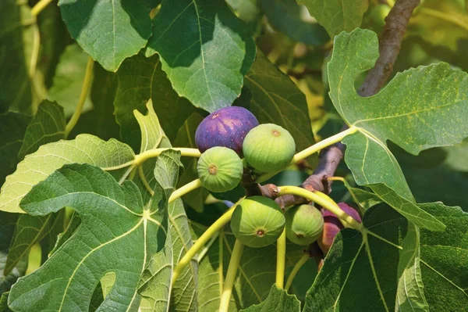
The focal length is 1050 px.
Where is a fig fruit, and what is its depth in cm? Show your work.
Pixel: (225, 129)
Endpoints: (195, 141), (256, 118)
Apparent size = √((256 − 195)² + (141 − 118)²) = 65 px
True size ≈ 5.0 cm
Depth = focal length × true size / apparent size = 1050 × 5.0 / 65 = 80.8 cm
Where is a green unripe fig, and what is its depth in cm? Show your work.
Pixel: (257, 221)
Endpoints: (231, 226), (284, 217)
Apparent size = √((284 − 231)² + (226 − 217)²) = 54 px
True size ≈ 4.1 cm
Depth = focal length × true size / apparent size = 1050 × 4.1 / 54 = 79.7 cm
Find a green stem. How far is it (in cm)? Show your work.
Pixel: (312, 151)
Endpoints: (256, 181), (355, 127)
Apparent size = √((355 − 256)² + (181 − 127)²) = 113 px
True size ≈ 8.8 cm
Depth = focal length × true size / apparent size = 1050 × 8.8 / 113 = 81.8 cm
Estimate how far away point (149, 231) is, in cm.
81.3
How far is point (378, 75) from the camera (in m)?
1.014
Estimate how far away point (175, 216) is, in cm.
84.7
